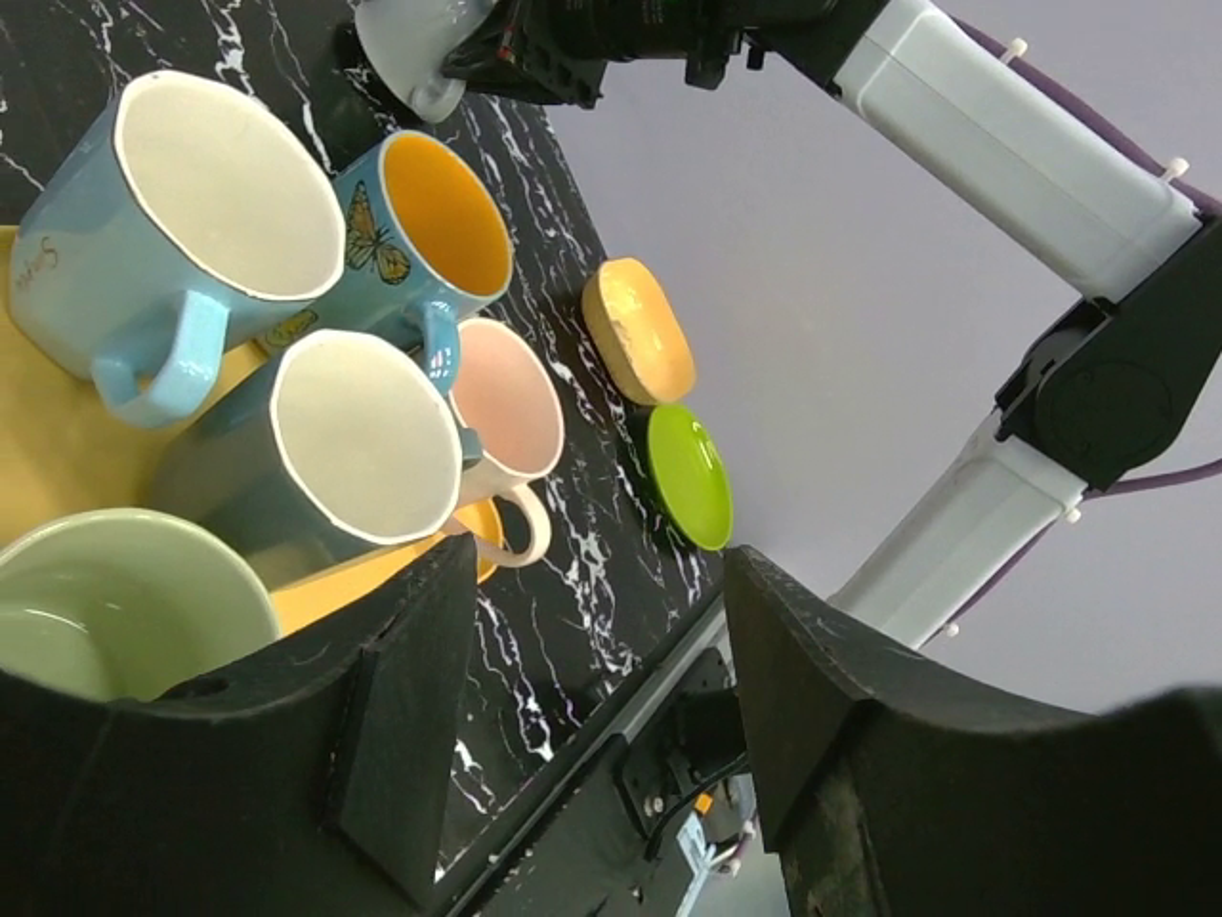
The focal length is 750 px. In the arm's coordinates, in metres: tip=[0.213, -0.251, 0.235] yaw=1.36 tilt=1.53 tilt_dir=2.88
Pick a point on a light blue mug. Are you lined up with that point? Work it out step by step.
Light blue mug: pixel (440, 247)
Where the gripper would land, going straight down: (85, 747)
Offset right in the image: about 0.032 m
Offset up in the image: about 0.242 m
Image right, in the arm's axes = (cos(yaw), sin(yaw)) = (cos(1.36), sin(1.36)) = (0.209, 0.978)
Image up, in the arm's axes = (-sin(yaw), cos(yaw)) = (-0.978, 0.209)
Move = offset right * image right + offset up * image up = 0.032 * (0.209, 0.978) + 0.242 * (-0.978, 0.209) = (-0.230, 0.082) m
New position = tip + move = (0.213, -0.251) + (-0.230, 0.082) = (-0.017, -0.169) m
Length of the move = sqrt((-0.230)^2 + 0.082^2) = 0.244 m
Lined up (within 0.02 m)? 0.244 >= 0.02, so no
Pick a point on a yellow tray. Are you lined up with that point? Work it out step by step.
Yellow tray: pixel (69, 459)
Where the gripper would land, going straight down: (85, 747)
Offset right in the image: about -0.048 m
Offset up in the image: about 0.095 m
Image right, in the arm's axes = (cos(yaw), sin(yaw)) = (cos(1.36), sin(1.36)) = (0.209, 0.978)
Image up, in the arm's axes = (-sin(yaw), cos(yaw)) = (-0.978, 0.209)
Move = offset right * image right + offset up * image up = -0.048 * (0.209, 0.978) + 0.095 * (-0.978, 0.209) = (-0.103, -0.027) m
New position = tip + move = (0.213, -0.251) + (-0.103, -0.027) = (0.110, -0.278) m
Length of the move = sqrt((-0.103)^2 + (-0.027)^2) = 0.106 m
Lined up (within 0.02 m)? 0.106 >= 0.02, so no
